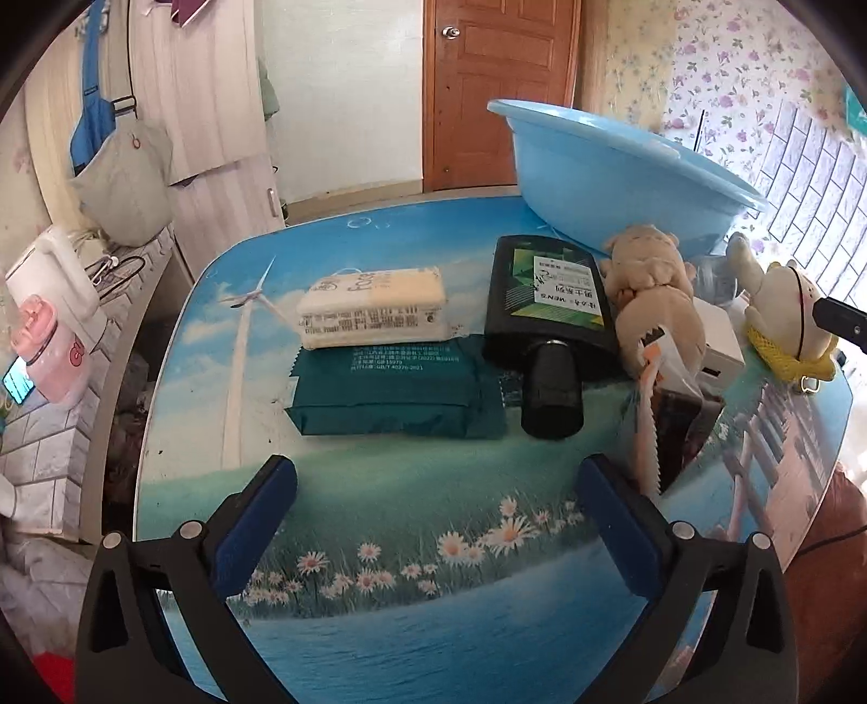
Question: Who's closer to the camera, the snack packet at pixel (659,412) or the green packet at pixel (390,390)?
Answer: snack packet

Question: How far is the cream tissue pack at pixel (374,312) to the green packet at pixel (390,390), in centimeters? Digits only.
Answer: 3.2

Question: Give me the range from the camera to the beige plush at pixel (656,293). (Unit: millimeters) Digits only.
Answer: 122

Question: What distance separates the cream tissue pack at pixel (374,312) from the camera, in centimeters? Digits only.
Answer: 13.1

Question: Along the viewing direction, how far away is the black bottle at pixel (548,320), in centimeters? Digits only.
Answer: 13.3

